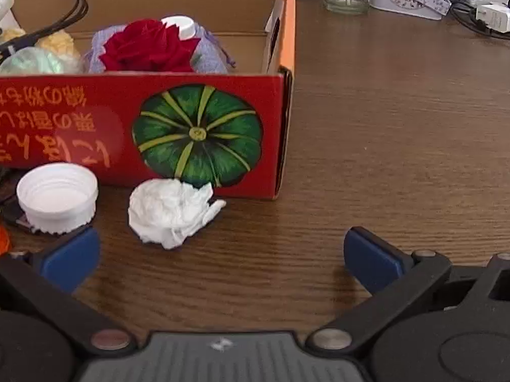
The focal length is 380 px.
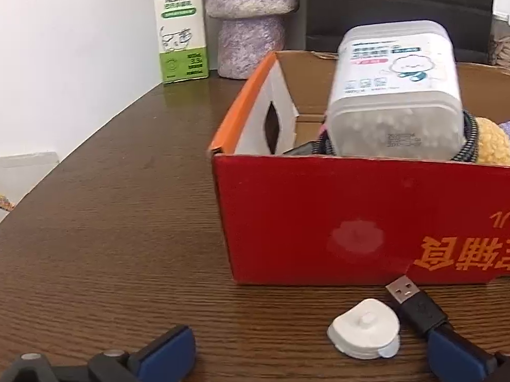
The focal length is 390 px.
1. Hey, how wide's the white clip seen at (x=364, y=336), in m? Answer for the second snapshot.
0.028 metres
